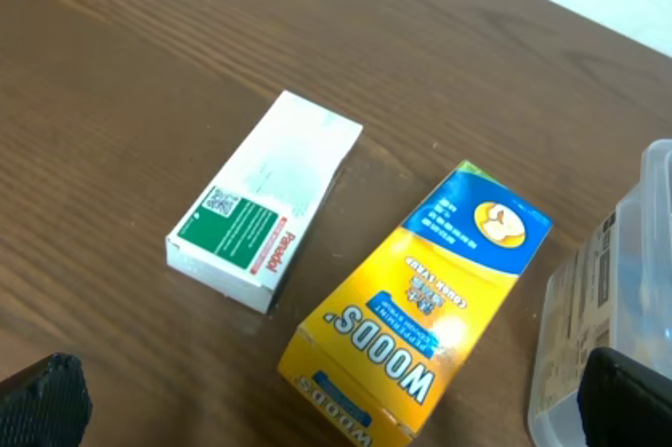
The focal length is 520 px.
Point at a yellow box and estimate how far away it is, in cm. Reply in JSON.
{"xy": [384, 343], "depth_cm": 19.8}
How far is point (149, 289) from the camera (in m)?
0.231
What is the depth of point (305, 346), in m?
0.195
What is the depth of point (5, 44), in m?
0.302
